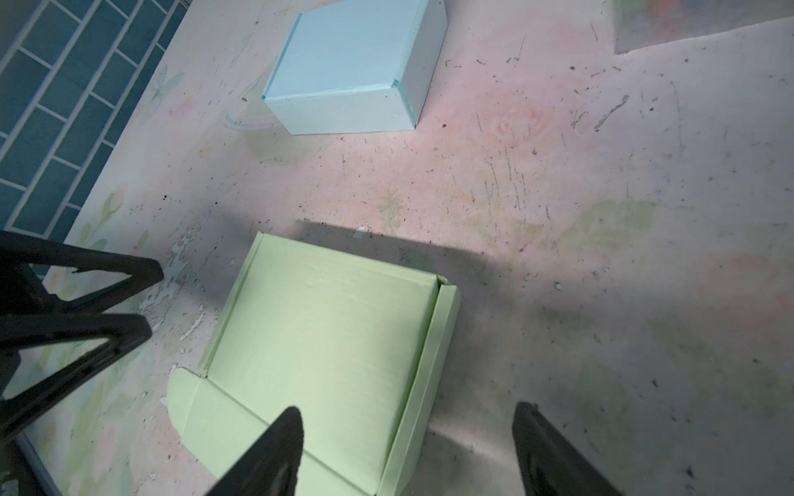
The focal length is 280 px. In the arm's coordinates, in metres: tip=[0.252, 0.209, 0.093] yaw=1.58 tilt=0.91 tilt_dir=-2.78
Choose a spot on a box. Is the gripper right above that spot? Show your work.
Box: at (357, 60)
Spot straight below the gripper: (457, 400)
Offset right in the picture: about -0.054 m
Offset up in the picture: about 0.239 m
Picture right, in the arm's axes = (cos(yaw), sin(yaw)) = (cos(1.58), sin(1.58)) = (-0.009, 1.000)
Picture up, in the arm's axes = (-sin(yaw), cos(yaw)) = (-1.000, -0.009)
Move = offset right * picture right + offset up * picture up = -0.054 * (-0.009, 1.000) + 0.239 * (-1.000, -0.009) = (-0.239, -0.056) m
New position = tip + move = (0.252, 0.209) + (-0.239, -0.056) = (0.013, 0.153) m
Distance to move = sqrt((-0.239)^2 + (-0.056)^2) = 0.245 m
Lined up (within 0.02 m)? 0.245 >= 0.02, so no
